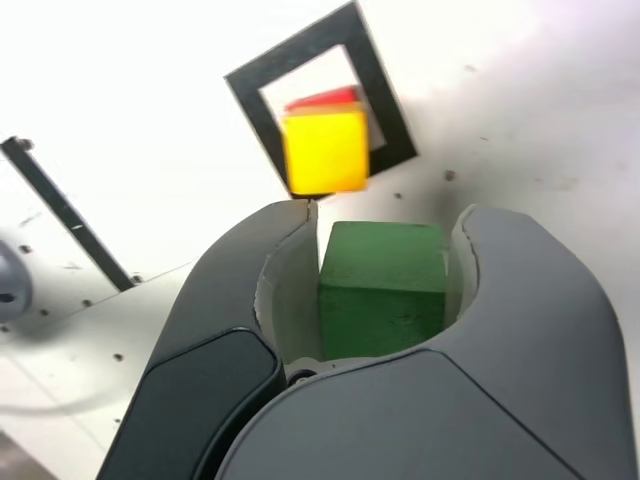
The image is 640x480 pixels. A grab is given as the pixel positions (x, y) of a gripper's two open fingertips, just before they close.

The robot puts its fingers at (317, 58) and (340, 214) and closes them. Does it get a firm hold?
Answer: Yes

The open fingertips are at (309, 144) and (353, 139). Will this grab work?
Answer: No

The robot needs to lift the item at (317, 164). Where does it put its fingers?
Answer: [[277, 145], [387, 138]]

